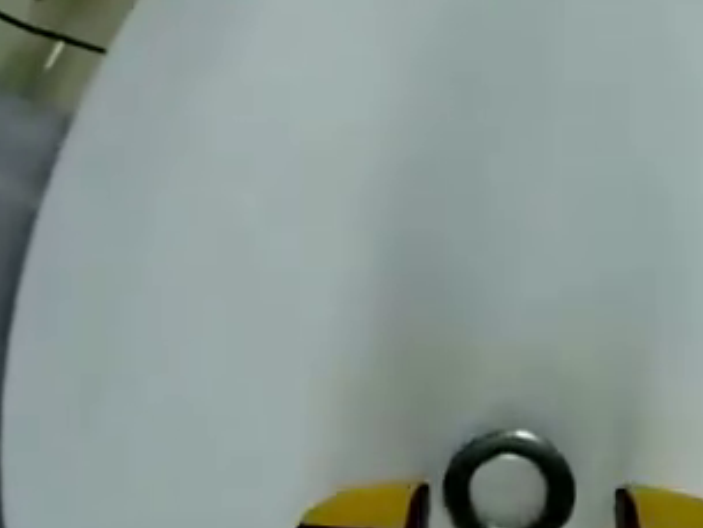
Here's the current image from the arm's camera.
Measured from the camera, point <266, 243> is one hundred sixty millimetres away.
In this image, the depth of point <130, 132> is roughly two hundred two millimetres.
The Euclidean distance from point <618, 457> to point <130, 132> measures two hundred twenty-five millimetres.
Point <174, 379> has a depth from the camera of one hundred fifty-nine millimetres.
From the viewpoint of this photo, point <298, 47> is one hundred eighty-three millimetres away.
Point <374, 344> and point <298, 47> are one hundred twenty-one millimetres apart.
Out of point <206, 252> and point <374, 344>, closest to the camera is point <374, 344>.
